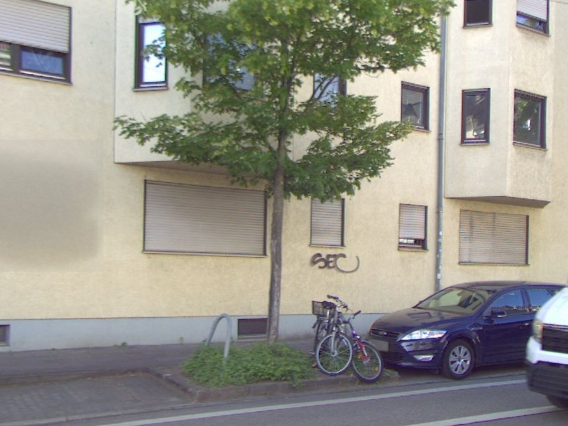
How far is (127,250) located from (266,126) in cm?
406

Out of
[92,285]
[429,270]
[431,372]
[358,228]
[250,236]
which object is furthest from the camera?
[429,270]

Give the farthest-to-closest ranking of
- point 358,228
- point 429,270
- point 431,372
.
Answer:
1. point 429,270
2. point 358,228
3. point 431,372

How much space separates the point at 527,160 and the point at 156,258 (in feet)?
30.6

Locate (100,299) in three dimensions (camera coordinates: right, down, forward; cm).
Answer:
(-325, 148, 1095)

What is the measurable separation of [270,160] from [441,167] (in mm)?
7066

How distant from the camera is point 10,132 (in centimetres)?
1041

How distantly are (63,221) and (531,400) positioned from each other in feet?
25.7

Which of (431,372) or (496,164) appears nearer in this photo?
(431,372)

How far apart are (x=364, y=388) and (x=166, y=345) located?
4097 mm

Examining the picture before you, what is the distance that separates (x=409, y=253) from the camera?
14634mm

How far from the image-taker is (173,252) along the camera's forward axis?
461 inches

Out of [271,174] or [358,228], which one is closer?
[271,174]

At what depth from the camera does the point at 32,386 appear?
8.33 meters

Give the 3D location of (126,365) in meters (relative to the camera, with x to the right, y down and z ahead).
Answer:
(-2.41, 2.24, 9.40)

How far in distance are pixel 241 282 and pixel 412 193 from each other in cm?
485

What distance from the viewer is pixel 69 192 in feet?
35.5

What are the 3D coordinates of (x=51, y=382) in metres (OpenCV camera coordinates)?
(-3.27, 2.28, 8.61)

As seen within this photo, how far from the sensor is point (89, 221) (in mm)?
10937

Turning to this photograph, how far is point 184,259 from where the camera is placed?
11.8 m

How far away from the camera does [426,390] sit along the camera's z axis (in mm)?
8445

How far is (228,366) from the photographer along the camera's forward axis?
8.37 metres

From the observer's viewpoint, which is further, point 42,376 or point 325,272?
point 325,272
